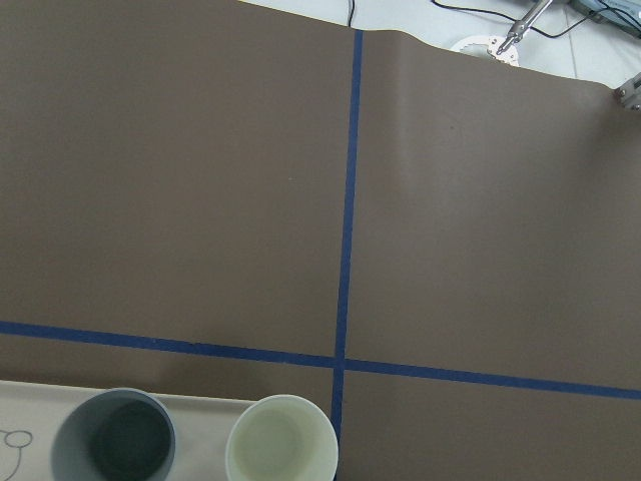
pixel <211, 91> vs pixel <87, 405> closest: Pixel <87, 405>
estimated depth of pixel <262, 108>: 501 millimeters
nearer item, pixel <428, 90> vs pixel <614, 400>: Pixel <614, 400>
